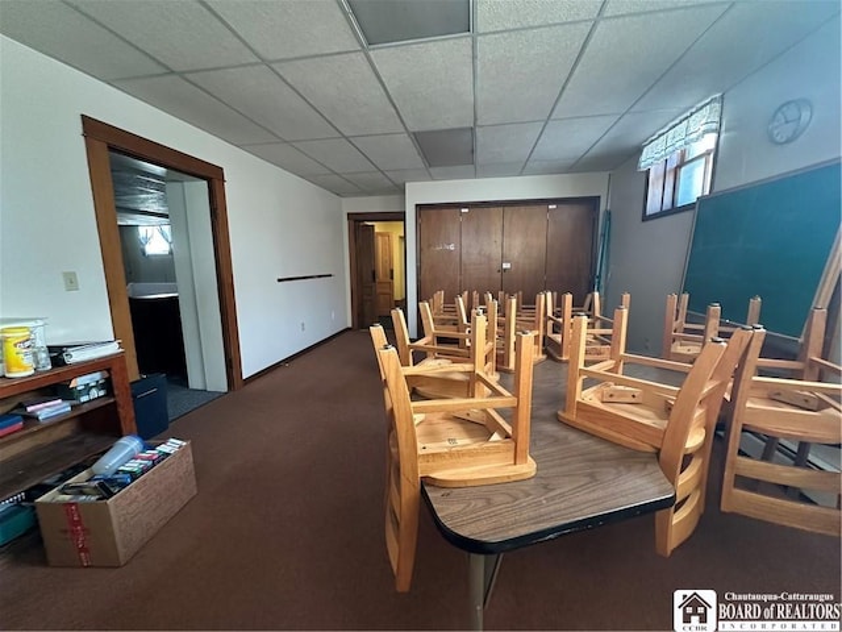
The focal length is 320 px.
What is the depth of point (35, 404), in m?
1.59
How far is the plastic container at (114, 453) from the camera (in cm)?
149.8
